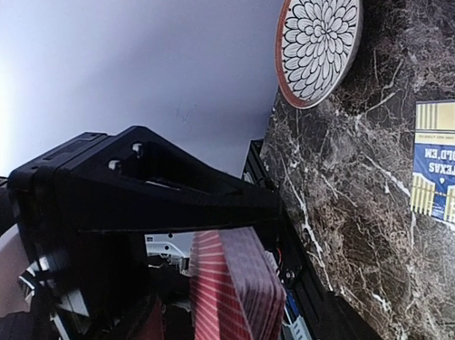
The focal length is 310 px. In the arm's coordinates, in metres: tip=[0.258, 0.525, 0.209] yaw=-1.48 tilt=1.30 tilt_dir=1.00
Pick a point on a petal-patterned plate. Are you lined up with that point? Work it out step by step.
Petal-patterned plate: at (320, 18)
Spot straight below the gripper: (242, 312)
Gap right in the image ≈ -0.193 m (as if seen from straight overhead; perspective puts the point's pixel right of the landing spot)
Gap up in the image ≈ 0.287 m
Image right, in the arm's axes = (cos(yaw), sin(yaw)) = (cos(-1.48), sin(-1.48)) = (0.091, -0.996)
Image up, in the arm's axes = (-sin(yaw), cos(yaw)) = (0.996, 0.091)
Move = gap right × image right + gap up × image up = -0.193 × (0.091, -0.996) + 0.287 × (0.996, 0.091) = (0.268, 0.218) m
Goal = tip + move = (0.258, 0.525) + (0.268, 0.218) = (0.526, 0.743) m
Distance to move = √(0.268² + 0.218²) = 0.345 m
Lined up (within 0.02 m)? 0.345 ≥ 0.02, so no
